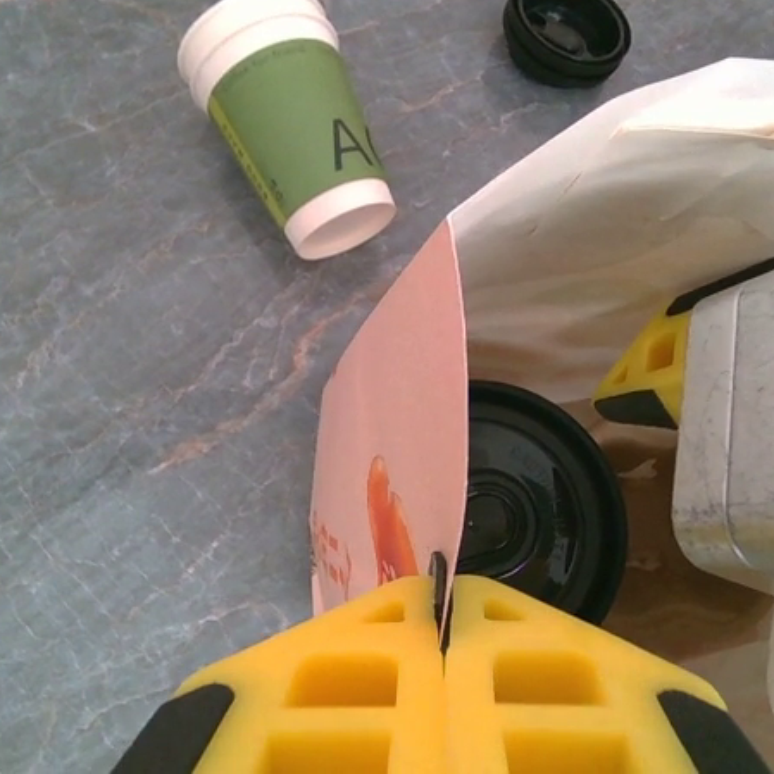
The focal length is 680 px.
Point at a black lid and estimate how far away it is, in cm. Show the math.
Location: (568, 33)
Edges: (505, 7), (623, 56)
Size in the image = √((623 - 505)² + (56 - 7)²) = 128 px
Actual size ≈ 8.7 cm
Distance from the camera = focal length · actual size / size in the image = 680 · 8.7 / 128 = 46.2 cm
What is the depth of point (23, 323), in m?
0.36
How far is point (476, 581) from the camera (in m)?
0.09
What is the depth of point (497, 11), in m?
0.49
